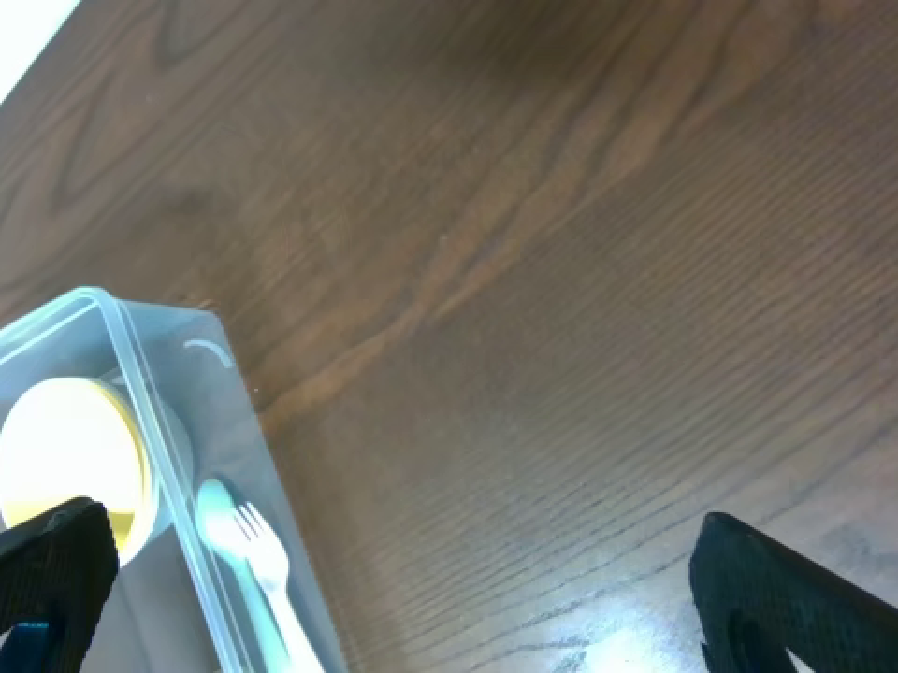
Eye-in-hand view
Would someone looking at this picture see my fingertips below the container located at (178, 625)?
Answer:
No.
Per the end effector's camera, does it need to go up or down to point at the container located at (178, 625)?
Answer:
Down, toward the container located at (178, 625).
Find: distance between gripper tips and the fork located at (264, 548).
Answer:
0.307 m, roughly.
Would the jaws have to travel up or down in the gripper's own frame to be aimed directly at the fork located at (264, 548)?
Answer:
Move down.
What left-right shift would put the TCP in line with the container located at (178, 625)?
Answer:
Close to 0.148 m to the left.
